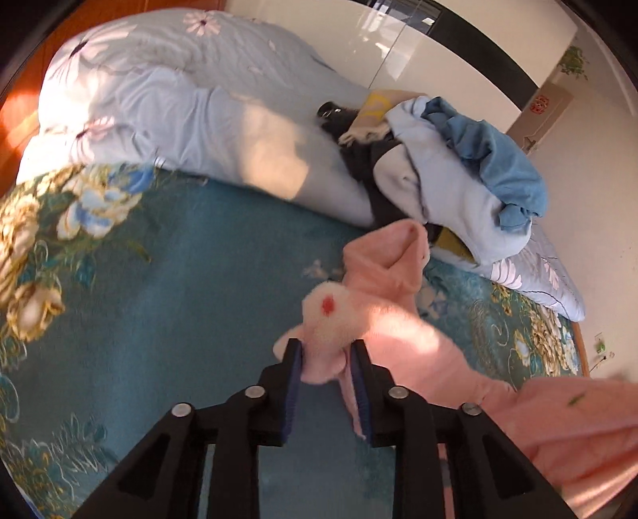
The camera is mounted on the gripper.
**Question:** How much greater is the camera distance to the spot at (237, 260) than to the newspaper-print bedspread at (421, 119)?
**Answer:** I can't answer that: there isn't a newspaper-print bedspread in the photo.

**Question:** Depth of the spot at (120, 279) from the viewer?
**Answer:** 8.6 inches

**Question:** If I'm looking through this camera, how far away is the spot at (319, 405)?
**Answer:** 9.3 inches

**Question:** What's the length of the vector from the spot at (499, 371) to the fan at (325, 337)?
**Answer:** I can't spot any fan.

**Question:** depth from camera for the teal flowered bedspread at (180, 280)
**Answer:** 9.8 inches

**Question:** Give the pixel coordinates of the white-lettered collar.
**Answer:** I can't tell, because I don't see any white-lettered collar.

